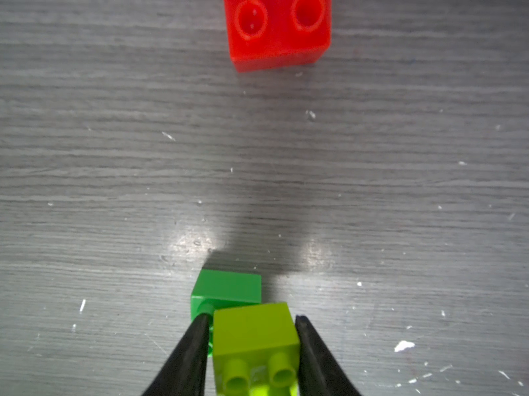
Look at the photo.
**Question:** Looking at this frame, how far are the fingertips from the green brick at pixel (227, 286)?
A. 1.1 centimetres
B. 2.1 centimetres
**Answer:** B.

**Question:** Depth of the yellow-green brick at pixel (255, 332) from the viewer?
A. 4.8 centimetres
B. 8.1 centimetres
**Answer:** B.

